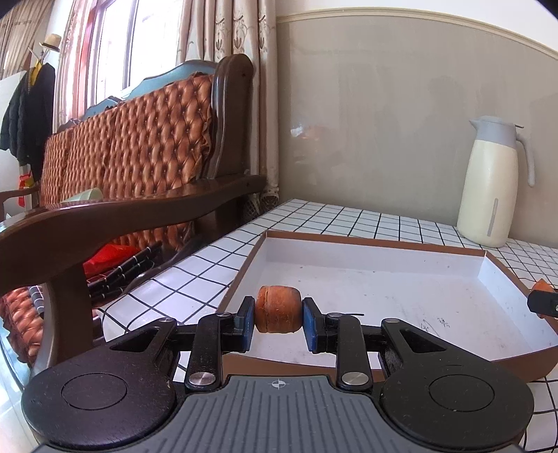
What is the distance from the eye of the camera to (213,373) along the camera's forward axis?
63mm

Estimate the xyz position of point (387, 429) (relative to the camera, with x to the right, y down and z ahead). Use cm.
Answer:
(2.3, 4.0, 4.1)

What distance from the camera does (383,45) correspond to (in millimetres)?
482

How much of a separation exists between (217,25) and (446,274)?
2.744ft

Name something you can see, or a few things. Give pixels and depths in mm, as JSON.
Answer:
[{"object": "wrinkled orange chunk", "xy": [279, 310], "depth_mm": 137}, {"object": "tray", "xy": [383, 244], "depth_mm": 322}]

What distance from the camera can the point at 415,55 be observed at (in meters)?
0.46

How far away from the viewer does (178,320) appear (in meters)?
0.24

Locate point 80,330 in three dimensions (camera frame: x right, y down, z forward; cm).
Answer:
(-28.7, 12.9, 28.0)

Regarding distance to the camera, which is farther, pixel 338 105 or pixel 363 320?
pixel 338 105

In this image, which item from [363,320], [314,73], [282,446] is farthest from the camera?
[314,73]

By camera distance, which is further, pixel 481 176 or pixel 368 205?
pixel 368 205

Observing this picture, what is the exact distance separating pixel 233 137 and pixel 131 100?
0.46 m

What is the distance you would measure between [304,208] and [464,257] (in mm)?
385

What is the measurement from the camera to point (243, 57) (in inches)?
21.48

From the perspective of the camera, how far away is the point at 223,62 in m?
0.52

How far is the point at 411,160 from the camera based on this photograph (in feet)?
1.84

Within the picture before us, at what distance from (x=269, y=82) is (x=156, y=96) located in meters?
0.34

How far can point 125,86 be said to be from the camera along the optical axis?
3.385 feet
